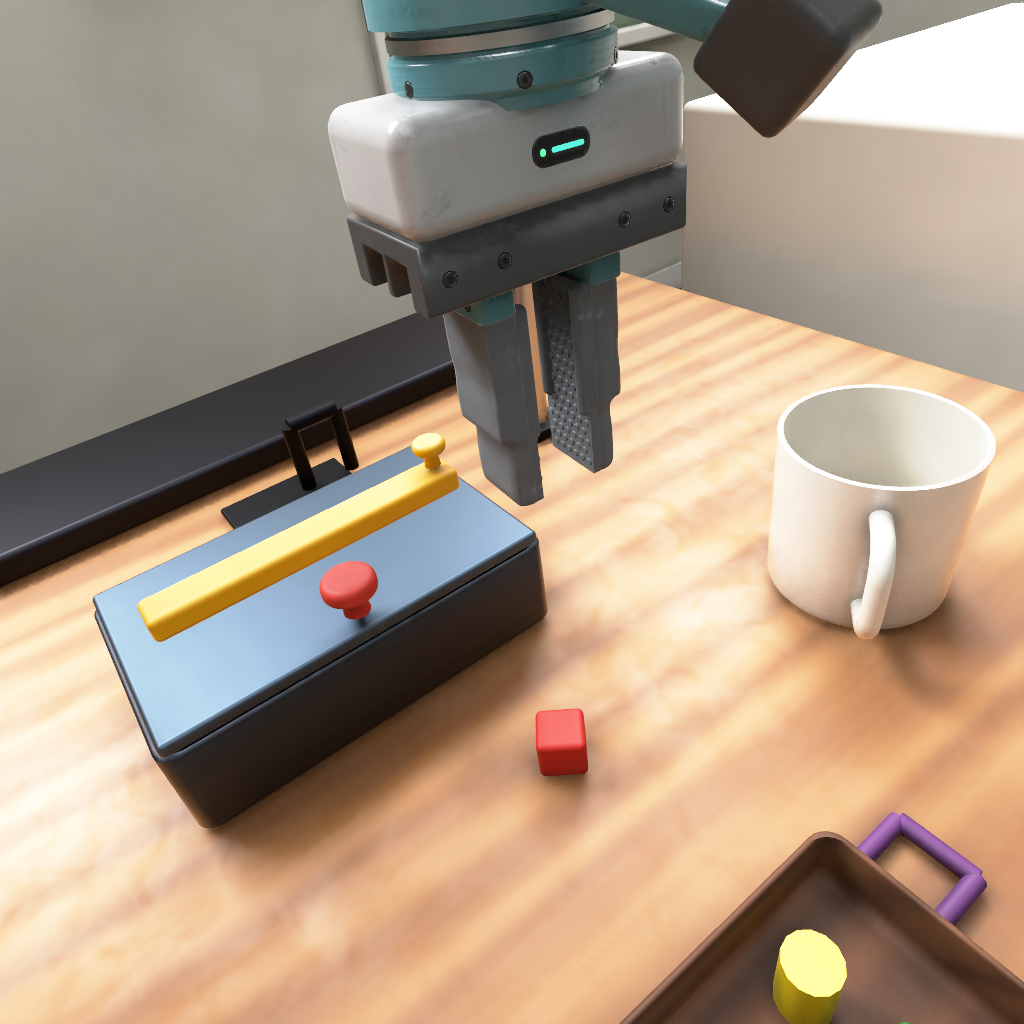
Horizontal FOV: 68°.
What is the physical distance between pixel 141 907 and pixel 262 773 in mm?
75

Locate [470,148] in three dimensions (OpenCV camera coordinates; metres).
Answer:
(-0.010, -0.092, 0.190)

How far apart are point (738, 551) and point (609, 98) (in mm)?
334

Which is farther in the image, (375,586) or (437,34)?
(375,586)

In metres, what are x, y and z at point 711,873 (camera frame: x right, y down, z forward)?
(0.086, 0.156, 0.325)

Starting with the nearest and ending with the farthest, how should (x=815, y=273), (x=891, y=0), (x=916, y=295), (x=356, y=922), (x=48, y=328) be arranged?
(x=356, y=922)
(x=916, y=295)
(x=815, y=273)
(x=48, y=328)
(x=891, y=0)

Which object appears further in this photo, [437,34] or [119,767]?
[119,767]

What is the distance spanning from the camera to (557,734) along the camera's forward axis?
1.189ft

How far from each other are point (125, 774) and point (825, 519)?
1.293 ft

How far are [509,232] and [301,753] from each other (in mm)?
283

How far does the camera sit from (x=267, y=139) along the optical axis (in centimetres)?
174.0

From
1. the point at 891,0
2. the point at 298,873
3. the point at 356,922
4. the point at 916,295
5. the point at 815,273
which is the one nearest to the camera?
the point at 356,922

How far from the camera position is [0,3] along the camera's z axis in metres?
1.375

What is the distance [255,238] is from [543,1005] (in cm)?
185.8

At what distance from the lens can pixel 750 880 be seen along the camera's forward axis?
321 millimetres

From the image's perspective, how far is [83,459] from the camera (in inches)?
25.15

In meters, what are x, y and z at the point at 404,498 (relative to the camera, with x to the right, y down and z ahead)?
(-0.050, -0.006, 0.349)

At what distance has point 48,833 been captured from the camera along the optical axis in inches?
15.01

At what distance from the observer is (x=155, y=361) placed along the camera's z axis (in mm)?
1802

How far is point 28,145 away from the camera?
148.6 centimetres

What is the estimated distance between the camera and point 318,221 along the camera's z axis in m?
1.891

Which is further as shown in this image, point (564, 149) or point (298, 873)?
point (298, 873)
